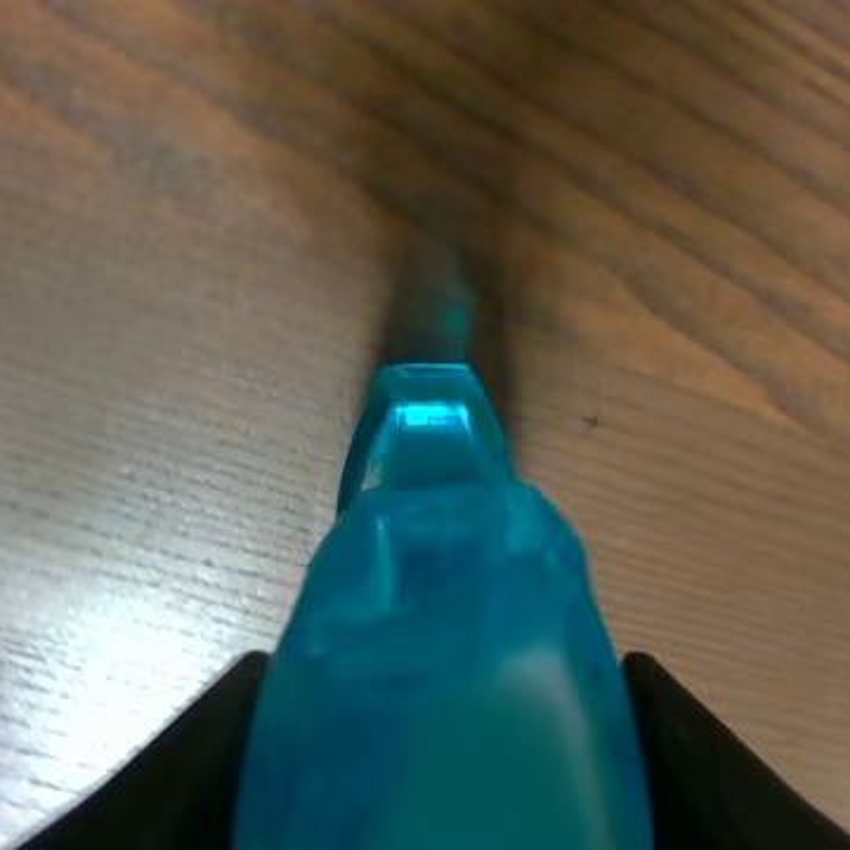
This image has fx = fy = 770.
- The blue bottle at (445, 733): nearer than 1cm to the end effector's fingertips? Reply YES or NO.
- NO
